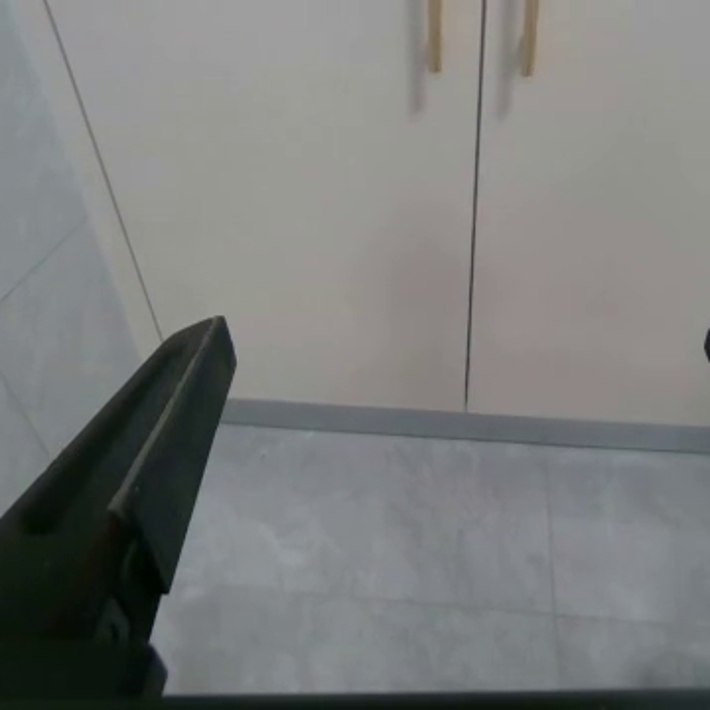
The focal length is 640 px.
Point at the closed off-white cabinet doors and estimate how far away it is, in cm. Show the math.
Position in the image: (387, 198)
Edge pixels: (119, 205), (472, 205)
Span in pixels = 472 - 119 = 353 px
Actual span: about 38.0 cm
Distance = focal length * actual span / span in pixels = 640 * 38.0 / 353 = 68.9 cm
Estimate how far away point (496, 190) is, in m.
0.65
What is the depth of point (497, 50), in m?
0.56
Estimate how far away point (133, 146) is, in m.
0.65
